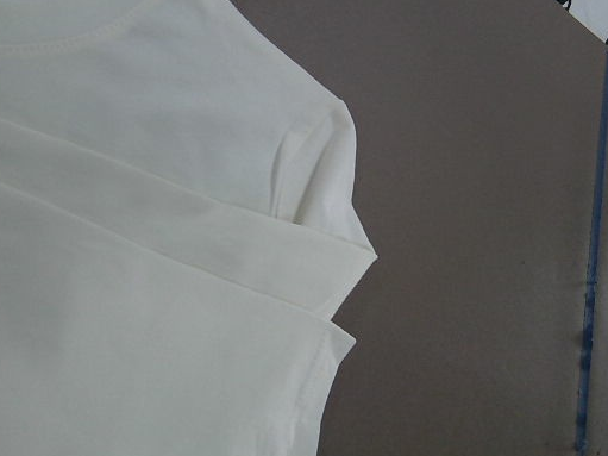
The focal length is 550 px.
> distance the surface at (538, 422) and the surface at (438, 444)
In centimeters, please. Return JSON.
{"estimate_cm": 8.9}
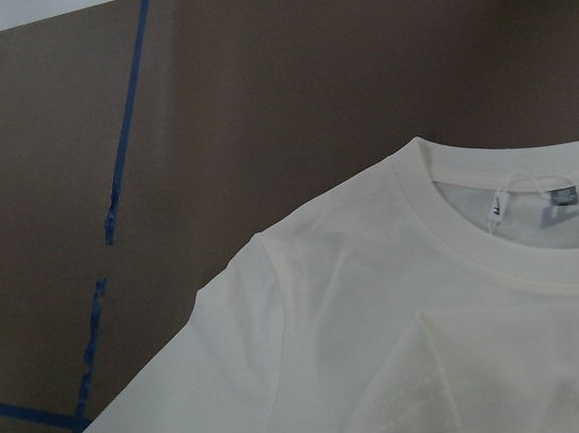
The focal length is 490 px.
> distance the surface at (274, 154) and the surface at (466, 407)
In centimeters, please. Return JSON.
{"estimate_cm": 21.7}
